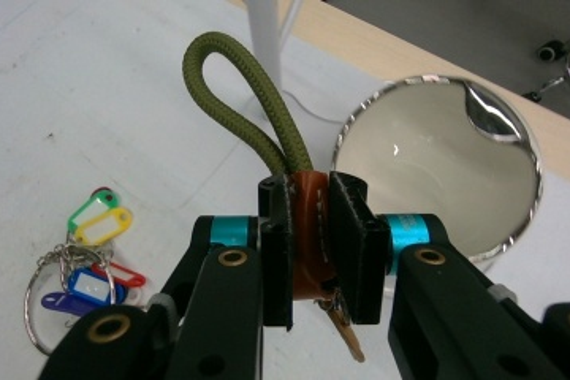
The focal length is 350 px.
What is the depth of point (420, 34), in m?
1.21
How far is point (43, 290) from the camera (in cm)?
29.5
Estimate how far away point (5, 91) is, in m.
0.38
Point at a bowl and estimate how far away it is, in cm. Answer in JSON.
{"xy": [445, 182], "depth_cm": 28.3}
